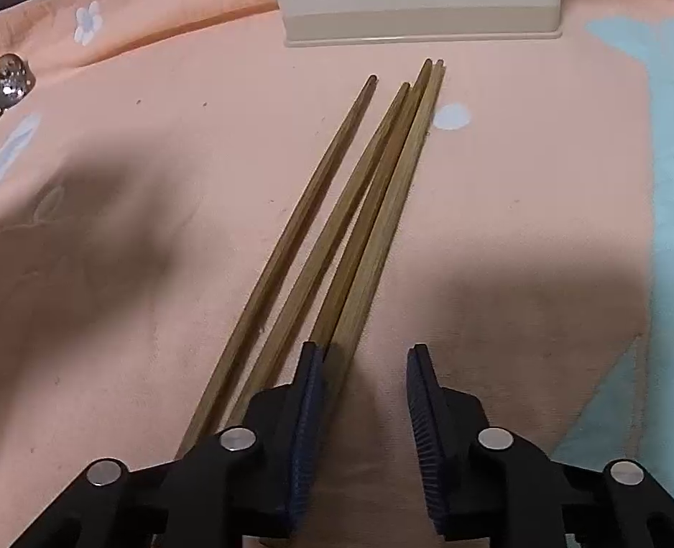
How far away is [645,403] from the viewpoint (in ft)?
0.356

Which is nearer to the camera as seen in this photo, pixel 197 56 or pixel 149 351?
pixel 149 351

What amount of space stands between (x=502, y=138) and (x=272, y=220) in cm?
11.0

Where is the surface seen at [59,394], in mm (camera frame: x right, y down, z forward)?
(-112, 50, 149)

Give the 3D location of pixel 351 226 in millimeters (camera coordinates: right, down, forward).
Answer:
(5, -18, 170)

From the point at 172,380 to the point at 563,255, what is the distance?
0.146 meters

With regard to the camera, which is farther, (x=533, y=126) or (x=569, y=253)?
(x=533, y=126)

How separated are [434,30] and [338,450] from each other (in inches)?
9.70

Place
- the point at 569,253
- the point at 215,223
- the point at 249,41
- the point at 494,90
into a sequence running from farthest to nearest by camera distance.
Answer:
the point at 249,41, the point at 494,90, the point at 215,223, the point at 569,253

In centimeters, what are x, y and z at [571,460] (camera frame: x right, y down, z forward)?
(6.6, 5.5, 10.6)

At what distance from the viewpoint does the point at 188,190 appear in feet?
0.665

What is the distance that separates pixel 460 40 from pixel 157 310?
233mm

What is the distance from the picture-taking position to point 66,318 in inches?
6.76

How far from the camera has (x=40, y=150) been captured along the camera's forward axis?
27.3cm

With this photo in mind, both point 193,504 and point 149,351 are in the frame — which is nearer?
point 193,504

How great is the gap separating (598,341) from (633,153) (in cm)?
10.3

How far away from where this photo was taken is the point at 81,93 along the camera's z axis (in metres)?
0.316

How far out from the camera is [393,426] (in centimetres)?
12.4

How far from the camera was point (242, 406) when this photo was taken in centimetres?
13.4

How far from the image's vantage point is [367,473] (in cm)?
11.7

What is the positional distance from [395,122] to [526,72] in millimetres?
89

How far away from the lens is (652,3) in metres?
0.250

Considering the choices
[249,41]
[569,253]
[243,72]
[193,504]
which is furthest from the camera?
[249,41]
